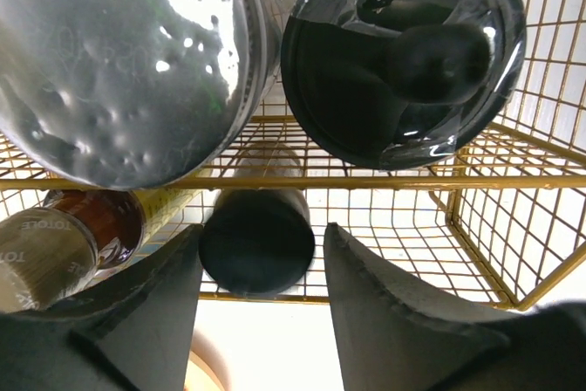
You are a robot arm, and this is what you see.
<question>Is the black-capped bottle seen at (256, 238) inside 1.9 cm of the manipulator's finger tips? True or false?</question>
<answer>false</answer>
